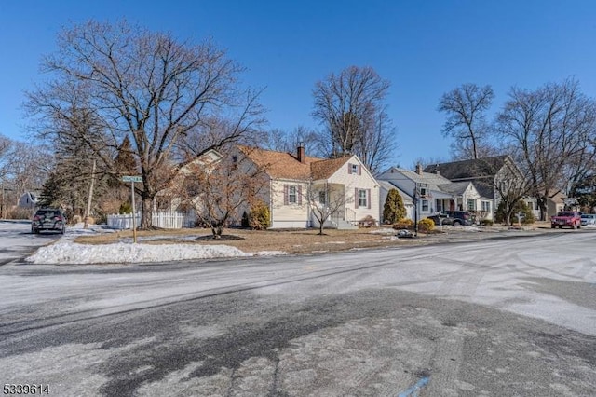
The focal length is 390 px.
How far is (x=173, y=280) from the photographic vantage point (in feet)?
27.3

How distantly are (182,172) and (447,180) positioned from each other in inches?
1702

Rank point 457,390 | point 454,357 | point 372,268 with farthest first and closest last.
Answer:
point 372,268 > point 454,357 > point 457,390

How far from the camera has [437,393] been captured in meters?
3.10

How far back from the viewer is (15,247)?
16.0 meters

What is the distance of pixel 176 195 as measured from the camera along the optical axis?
18172 mm

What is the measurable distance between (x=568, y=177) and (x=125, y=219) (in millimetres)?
56741

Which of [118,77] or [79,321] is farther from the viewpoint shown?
[118,77]

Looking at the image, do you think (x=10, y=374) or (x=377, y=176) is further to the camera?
(x=377, y=176)

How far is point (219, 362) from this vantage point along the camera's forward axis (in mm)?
3723

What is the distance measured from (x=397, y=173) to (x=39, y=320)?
4421 centimetres

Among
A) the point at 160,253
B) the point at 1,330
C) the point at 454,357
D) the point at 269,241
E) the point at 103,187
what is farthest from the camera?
the point at 103,187

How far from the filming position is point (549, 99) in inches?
1890

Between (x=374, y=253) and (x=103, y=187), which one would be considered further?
(x=103, y=187)

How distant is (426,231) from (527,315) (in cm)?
2217

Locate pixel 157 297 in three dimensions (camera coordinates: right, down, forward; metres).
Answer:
(-2.38, 1.68, 6.53)

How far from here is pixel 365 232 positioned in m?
24.7

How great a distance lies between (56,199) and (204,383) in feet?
150

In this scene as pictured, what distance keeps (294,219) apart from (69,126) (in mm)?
15793

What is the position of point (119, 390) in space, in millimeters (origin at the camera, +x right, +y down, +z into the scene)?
(-1455, 1561, 3141)

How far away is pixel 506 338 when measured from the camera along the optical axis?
14.7 ft

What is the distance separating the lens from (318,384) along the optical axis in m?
3.27

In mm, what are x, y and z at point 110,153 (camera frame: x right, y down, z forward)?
(-12396, -2984, 25438)
